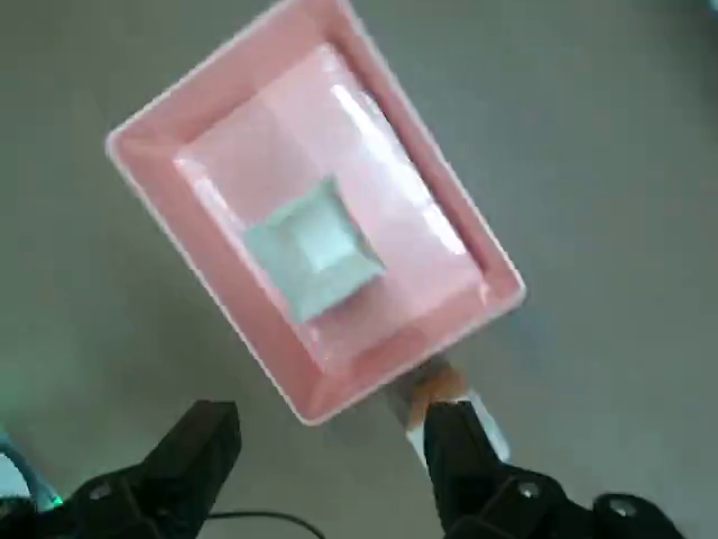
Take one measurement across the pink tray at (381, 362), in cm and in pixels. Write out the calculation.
True span ≈ 32.0 cm
Edge pixels: (213, 54), (410, 368)
Span in the image = √((410 - 213)² + (368 - 54)²) = 371 px
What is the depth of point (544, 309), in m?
0.475
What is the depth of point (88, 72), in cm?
46.8
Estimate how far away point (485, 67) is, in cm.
44.4
